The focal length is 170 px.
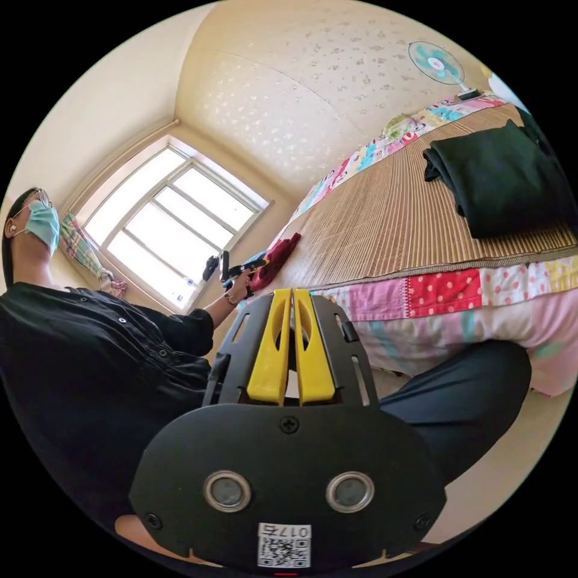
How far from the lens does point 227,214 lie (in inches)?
88.48

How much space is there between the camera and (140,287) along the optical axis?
1670 millimetres

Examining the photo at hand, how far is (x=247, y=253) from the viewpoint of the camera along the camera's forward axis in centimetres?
220.8

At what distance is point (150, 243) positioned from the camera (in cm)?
175.7

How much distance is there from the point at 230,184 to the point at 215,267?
1372mm

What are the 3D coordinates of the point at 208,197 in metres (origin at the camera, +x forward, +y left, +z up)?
(2.113, 1.196, 1.467)

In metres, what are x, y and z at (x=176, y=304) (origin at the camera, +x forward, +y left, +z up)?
(1.921, 1.453, -0.120)

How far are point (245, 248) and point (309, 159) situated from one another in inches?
56.21

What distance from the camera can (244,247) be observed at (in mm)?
2194

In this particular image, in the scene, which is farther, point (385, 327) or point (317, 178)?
point (317, 178)

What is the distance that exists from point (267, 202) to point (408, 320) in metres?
2.486

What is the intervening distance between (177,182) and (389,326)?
9.965 feet

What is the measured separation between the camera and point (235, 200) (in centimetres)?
230.1

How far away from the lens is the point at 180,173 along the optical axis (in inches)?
74.39

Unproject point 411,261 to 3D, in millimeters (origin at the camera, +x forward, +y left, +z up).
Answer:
(280, -248, 68)

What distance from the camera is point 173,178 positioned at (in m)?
1.845

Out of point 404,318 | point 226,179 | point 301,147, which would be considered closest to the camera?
point 404,318

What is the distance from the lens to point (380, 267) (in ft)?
1.126

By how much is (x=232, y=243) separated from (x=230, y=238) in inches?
6.13

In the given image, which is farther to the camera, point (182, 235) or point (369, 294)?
point (182, 235)

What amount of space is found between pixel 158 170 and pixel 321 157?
8.106 ft

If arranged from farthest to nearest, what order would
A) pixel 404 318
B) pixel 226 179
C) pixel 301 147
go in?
1. pixel 226 179
2. pixel 301 147
3. pixel 404 318
